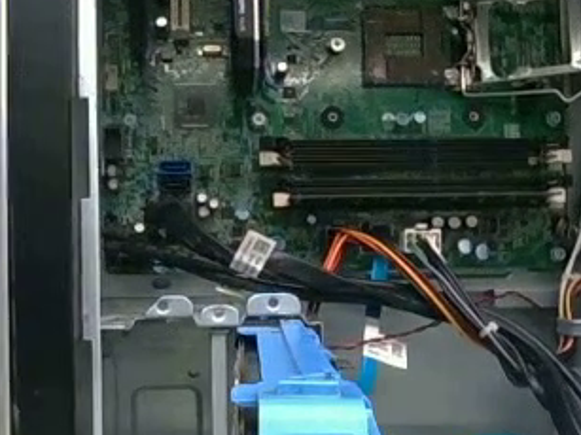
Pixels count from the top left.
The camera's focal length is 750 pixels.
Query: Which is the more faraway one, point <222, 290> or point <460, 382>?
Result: point <460, 382>
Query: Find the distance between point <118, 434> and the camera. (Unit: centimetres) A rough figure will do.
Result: 39
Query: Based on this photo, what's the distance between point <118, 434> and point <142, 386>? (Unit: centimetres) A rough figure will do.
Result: 3
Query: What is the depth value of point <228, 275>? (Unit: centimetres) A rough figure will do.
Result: 33
